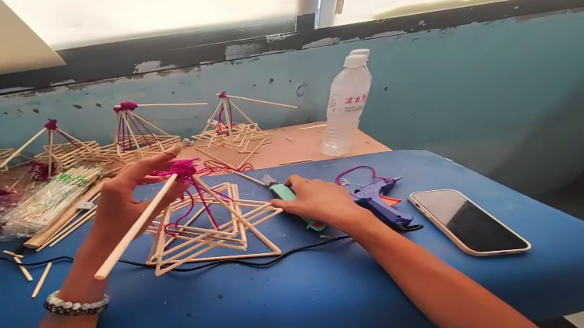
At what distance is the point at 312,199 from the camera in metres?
0.347

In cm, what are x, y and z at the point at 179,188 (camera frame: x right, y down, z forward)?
(-11.4, 3.1, 23.8)

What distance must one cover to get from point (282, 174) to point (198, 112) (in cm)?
37.5

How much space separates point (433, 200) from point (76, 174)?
2.247ft

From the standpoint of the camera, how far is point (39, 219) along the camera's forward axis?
32.7 centimetres

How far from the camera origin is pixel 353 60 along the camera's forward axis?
19.81 inches

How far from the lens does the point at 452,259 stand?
343mm

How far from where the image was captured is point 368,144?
660 millimetres

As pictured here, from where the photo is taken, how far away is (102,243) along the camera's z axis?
199mm

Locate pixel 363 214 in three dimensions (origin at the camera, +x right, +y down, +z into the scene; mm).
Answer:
(86, 84, 321)

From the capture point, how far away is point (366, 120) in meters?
0.976

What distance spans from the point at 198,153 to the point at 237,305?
49.9 cm

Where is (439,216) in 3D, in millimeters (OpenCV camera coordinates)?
(212, 106, 407)

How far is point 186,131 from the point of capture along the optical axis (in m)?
0.743

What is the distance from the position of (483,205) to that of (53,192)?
72.6 centimetres

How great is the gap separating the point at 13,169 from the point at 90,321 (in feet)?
2.347

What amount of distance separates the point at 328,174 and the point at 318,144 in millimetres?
153

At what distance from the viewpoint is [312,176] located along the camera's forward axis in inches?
20.54
